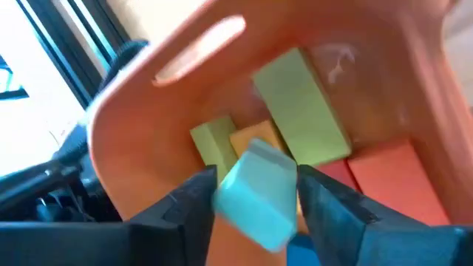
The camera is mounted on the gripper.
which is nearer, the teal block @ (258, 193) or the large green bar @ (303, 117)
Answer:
That's the teal block.
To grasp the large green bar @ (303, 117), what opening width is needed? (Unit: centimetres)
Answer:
It's about 2.8 cm across.
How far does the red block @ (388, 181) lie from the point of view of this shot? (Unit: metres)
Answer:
Maybe 0.118 m.
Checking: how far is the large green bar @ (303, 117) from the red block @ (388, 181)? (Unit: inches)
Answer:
2.0 in
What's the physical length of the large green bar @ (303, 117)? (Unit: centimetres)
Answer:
Roughly 6.0 cm at its longest.
